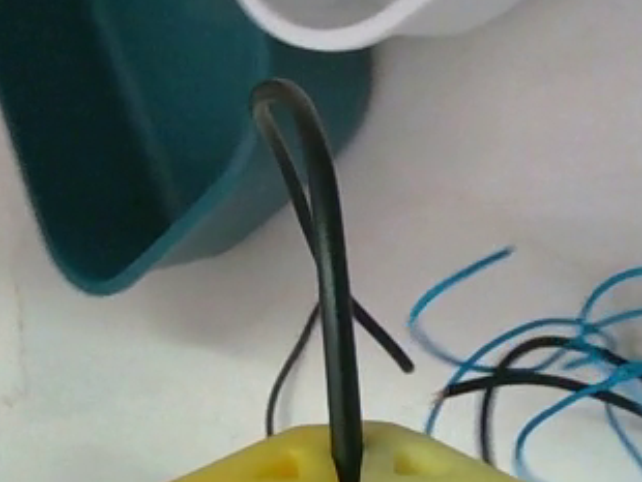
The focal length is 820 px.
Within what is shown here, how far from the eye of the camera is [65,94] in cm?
38.3

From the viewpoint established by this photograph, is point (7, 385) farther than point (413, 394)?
Yes

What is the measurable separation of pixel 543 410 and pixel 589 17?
12.3 cm

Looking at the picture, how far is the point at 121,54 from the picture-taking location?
40.3 centimetres

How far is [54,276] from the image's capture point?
47.7cm

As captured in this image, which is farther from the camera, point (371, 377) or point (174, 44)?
point (174, 44)

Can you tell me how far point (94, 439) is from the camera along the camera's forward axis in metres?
0.46

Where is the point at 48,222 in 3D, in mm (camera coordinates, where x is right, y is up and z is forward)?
(-115, 8, 346)

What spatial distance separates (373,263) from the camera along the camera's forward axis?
30.6 cm

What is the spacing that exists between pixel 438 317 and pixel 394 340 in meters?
0.02

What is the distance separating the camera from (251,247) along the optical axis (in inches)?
13.92

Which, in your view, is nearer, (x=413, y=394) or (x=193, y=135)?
(x=413, y=394)

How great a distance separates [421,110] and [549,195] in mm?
57

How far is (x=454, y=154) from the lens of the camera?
27.6cm

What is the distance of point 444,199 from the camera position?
28.0 centimetres

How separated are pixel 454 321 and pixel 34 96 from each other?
221mm

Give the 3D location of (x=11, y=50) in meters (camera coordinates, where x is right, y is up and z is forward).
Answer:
(-0.145, 0.089, 0.377)
